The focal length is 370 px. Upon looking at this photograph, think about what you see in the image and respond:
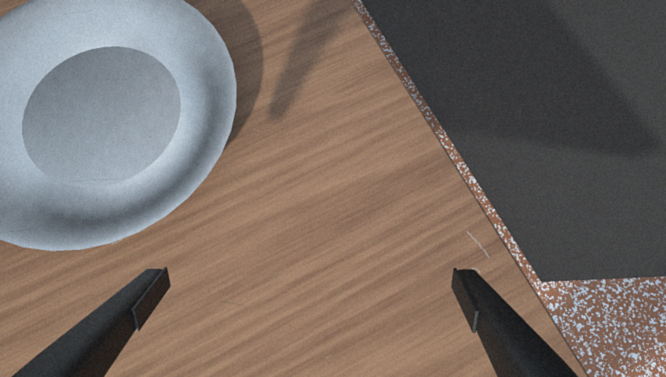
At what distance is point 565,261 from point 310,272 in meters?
0.737

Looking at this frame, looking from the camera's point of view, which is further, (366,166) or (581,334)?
(581,334)

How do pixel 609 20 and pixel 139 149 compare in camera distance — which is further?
pixel 609 20

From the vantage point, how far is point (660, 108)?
0.438 m

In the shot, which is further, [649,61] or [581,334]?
[581,334]

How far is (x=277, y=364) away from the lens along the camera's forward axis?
0.164m

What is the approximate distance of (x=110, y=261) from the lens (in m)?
0.175

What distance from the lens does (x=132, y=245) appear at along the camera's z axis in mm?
177

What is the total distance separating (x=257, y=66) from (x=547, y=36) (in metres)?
0.509

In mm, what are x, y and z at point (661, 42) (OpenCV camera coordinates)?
(361, -161, 405)

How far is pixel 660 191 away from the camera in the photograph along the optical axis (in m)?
0.484

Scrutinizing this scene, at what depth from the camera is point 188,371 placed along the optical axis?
0.534 feet

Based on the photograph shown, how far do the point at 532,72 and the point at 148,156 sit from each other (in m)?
0.605

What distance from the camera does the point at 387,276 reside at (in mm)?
175

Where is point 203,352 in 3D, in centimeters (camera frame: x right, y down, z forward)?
(-5.8, 7.3, 16.5)

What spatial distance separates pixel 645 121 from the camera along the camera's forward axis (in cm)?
46.1

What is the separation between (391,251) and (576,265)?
698mm
